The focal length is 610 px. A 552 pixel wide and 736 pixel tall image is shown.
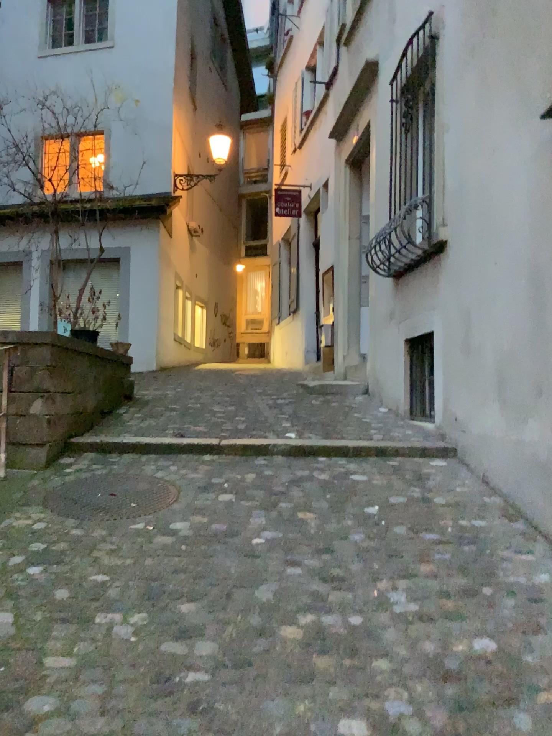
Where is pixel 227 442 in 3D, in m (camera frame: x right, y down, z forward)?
(-0.35, 0.61, 4.48)

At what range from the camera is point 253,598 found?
242 centimetres

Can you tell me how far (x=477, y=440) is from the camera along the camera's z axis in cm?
394

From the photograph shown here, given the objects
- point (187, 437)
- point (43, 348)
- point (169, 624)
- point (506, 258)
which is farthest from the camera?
point (187, 437)

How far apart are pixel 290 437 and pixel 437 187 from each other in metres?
2.26

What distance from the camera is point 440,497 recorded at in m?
3.62

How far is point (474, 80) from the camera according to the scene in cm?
402

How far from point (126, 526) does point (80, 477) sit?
2.62 feet

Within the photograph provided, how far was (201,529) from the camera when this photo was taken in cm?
303

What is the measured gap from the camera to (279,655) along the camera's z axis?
81.3 inches

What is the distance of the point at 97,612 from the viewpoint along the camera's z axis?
2.23 meters

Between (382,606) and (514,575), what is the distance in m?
0.68

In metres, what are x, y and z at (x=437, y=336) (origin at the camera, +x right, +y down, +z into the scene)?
(1.32, -0.19, 4.96)

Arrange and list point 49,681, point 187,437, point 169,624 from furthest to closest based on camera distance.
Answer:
point 187,437, point 169,624, point 49,681

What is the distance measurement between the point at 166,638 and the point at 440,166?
3.96 metres

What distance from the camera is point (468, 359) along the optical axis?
13.6 ft

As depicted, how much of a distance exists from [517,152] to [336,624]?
8.60 feet

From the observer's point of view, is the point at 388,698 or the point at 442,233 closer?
the point at 388,698

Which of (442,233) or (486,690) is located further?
(442,233)

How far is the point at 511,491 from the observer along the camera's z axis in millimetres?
3328

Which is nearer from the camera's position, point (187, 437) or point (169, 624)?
point (169, 624)

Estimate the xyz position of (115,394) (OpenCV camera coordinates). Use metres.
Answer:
(-1.30, 0.28, 4.97)

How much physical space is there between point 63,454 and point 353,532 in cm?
207
